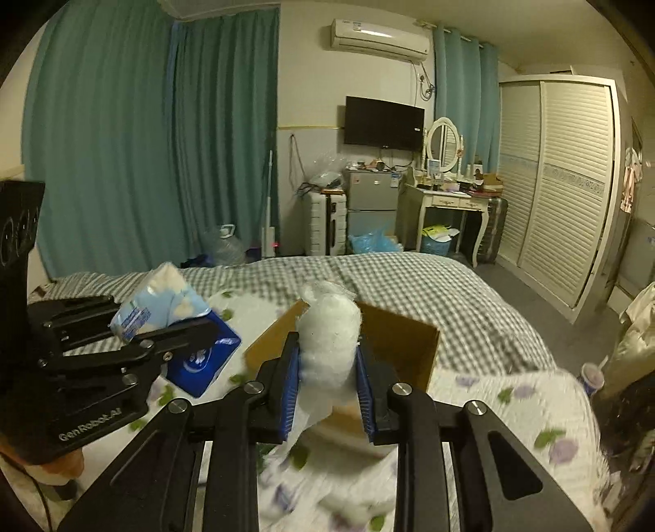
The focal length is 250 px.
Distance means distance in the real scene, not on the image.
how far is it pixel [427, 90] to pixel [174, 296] around 2.59 metres
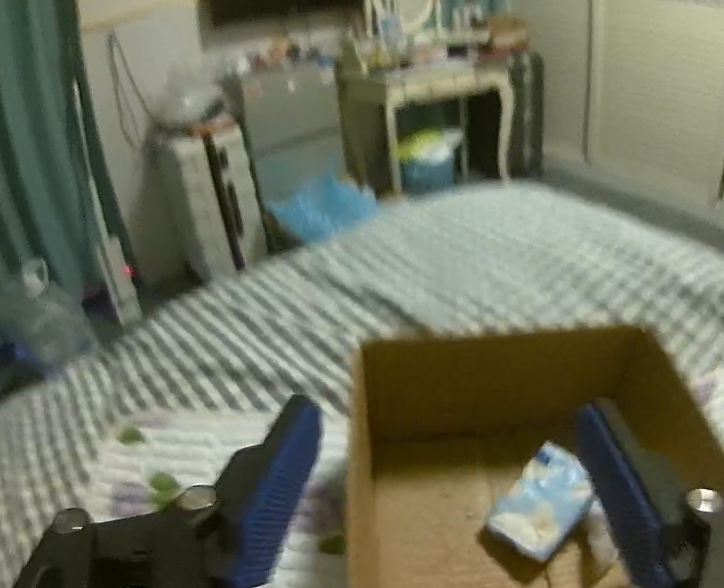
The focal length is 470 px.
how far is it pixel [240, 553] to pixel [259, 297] around 0.47 metres
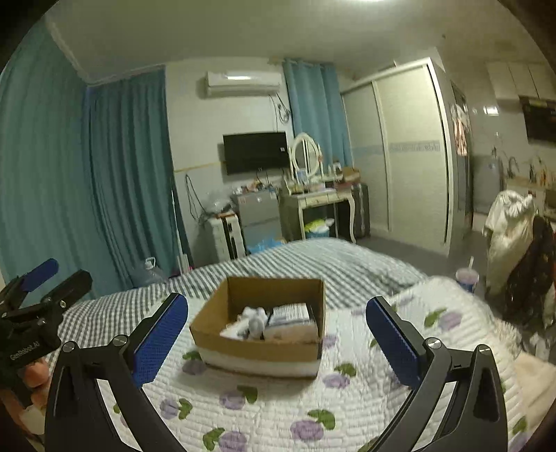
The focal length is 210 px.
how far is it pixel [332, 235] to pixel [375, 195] around 0.77 metres
